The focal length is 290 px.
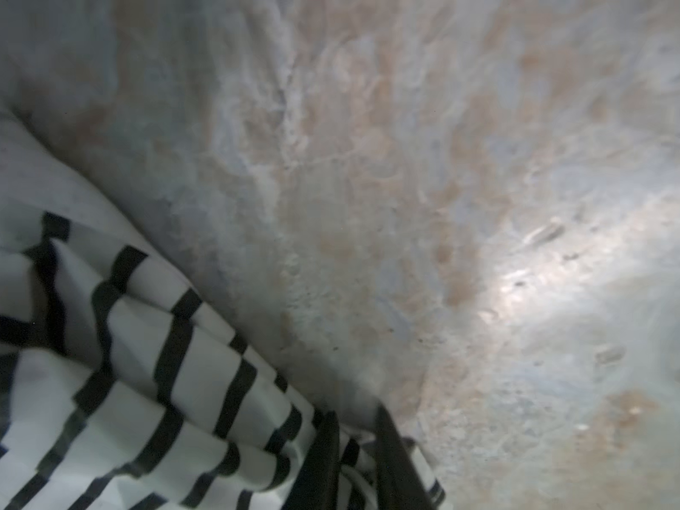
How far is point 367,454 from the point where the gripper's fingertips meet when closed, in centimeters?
1.2

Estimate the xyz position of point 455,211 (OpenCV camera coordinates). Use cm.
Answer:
(2.6, -0.9, 6.3)

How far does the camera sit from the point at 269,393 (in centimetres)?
8.0

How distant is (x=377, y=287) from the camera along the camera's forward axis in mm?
75

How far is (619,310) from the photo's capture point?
6.4 cm

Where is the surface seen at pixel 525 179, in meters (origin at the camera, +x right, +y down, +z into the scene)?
(0.039, -0.015, 0.058)

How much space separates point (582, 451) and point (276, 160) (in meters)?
0.12

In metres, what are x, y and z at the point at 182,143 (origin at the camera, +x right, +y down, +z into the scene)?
(-0.037, -0.025, 0.071)

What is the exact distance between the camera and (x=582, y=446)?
82 millimetres

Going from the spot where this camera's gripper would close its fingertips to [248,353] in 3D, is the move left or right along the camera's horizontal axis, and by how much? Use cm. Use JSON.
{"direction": "left", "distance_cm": 3.3}

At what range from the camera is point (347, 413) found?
0.10 m

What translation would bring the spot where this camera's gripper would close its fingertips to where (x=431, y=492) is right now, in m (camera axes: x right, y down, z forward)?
(0.026, 0.026, 0.002)

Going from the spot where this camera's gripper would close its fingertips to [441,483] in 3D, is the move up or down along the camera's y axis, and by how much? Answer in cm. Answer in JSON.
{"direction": "down", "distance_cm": 2.6}

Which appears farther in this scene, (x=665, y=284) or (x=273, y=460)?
(x=273, y=460)

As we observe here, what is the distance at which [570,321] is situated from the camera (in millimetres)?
68

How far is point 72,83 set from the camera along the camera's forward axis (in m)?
0.07

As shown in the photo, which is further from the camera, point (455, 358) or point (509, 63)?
point (455, 358)

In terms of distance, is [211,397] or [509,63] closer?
[509,63]

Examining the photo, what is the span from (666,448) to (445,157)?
104mm

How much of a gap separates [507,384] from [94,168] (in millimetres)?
124

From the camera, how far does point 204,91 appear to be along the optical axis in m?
0.07

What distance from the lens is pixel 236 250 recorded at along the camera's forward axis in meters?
0.08

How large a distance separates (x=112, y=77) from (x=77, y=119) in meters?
0.01

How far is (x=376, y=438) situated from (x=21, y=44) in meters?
0.13
